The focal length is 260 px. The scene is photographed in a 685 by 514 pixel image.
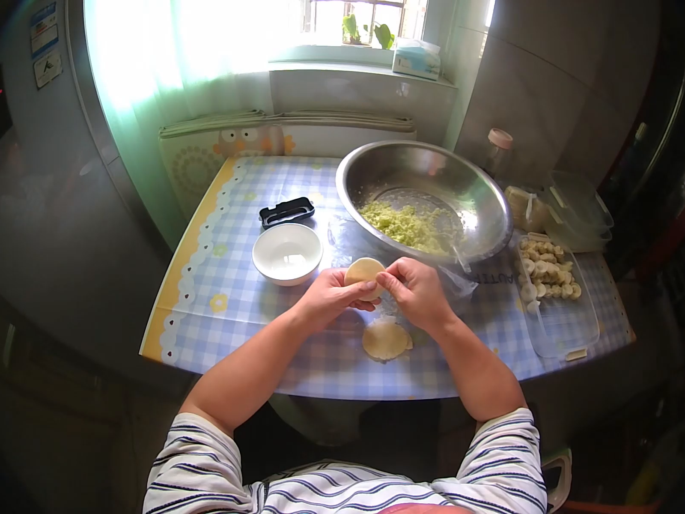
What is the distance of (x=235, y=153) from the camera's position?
64.9cm

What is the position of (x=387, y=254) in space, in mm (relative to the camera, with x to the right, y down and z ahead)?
(81, -4, 472)

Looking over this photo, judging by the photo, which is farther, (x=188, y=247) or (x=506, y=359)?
(x=188, y=247)

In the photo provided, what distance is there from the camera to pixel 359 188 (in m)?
0.556

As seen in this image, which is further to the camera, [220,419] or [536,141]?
[536,141]

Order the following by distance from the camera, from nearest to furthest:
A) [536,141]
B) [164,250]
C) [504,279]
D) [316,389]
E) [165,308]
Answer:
1. [316,389]
2. [165,308]
3. [504,279]
4. [536,141]
5. [164,250]

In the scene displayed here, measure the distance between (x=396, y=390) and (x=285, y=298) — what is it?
0.748 ft

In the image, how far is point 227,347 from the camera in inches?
14.31

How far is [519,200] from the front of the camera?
0.516 meters

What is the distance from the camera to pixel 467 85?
0.499 m

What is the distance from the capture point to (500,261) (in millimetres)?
492

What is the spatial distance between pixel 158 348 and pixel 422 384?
43.0 cm

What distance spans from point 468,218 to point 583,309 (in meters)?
0.383

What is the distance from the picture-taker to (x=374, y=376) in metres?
0.355

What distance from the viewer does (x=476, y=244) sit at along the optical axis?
48.6cm

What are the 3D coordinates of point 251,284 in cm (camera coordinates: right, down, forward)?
(-15.7, 4.8, 43.4)

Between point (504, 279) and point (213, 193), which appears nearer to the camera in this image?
point (504, 279)

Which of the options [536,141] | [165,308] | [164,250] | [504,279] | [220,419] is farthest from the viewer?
[164,250]

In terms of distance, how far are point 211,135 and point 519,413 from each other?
908 mm

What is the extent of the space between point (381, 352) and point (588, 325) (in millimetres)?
522

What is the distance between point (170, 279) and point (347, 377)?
0.363 metres

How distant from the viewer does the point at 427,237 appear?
1.561ft

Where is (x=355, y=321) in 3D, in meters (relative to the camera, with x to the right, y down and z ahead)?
(0.020, 0.102, 0.408)
